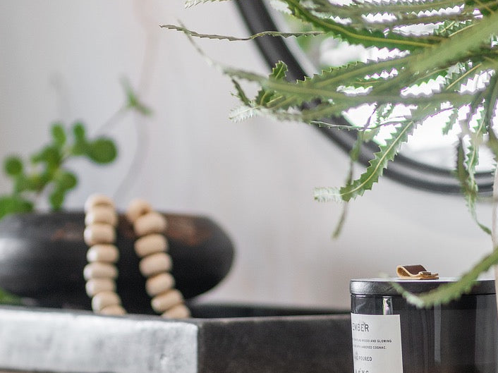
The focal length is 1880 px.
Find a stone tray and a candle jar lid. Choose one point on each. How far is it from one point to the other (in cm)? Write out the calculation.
Stone tray: at (158, 344), depth ≈ 148.2 cm
Candle jar lid: at (414, 285), depth ≈ 131.0 cm
Gap in the image plane ≈ 19.9 cm
Depth gap = 148.2 - 131.0 = 17.2 cm
Distance = sqrt(gap in the image plane^2 + depth gap^2) = sqrt(19.9^2 + 17.2^2) = 26.3 cm
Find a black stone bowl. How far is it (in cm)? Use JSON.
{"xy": [61, 257], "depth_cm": 165.9}
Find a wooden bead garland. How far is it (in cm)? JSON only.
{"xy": [143, 249], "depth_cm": 166.4}
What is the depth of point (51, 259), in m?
1.659
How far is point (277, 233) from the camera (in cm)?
189.2
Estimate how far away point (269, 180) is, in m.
1.898
